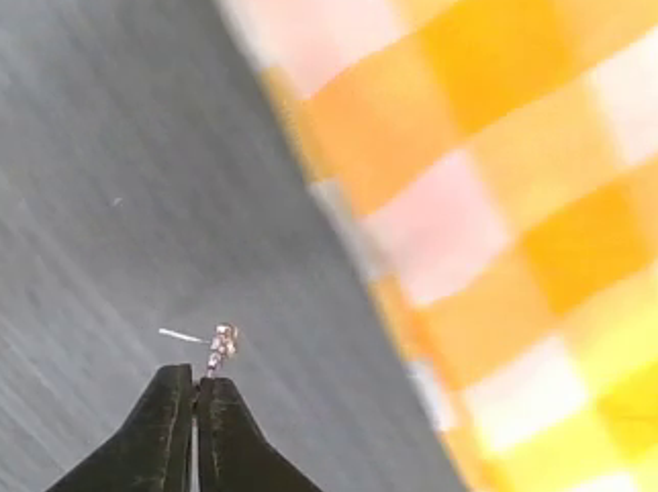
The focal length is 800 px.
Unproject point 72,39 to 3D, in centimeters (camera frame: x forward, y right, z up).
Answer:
(14.3, -4.7, 3.8)

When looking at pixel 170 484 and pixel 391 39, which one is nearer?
pixel 170 484

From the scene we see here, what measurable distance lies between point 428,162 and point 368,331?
0.146 feet

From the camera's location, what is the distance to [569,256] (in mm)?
181

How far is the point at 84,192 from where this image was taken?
15.7cm

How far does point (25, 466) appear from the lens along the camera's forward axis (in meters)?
0.184

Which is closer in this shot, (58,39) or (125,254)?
(58,39)

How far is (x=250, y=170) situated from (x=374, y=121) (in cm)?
2.6

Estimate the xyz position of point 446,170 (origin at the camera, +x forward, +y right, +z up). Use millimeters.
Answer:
(165, 23, 15)

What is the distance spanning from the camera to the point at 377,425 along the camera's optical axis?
20.0 cm

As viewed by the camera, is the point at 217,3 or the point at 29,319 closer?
the point at 217,3

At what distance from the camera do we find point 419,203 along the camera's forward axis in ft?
0.544

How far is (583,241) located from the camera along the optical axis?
0.180 metres

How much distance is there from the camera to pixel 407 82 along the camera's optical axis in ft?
0.509

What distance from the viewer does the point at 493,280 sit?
0.177m

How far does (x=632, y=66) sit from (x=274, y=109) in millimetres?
69

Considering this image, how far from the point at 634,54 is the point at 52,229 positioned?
11.9 cm
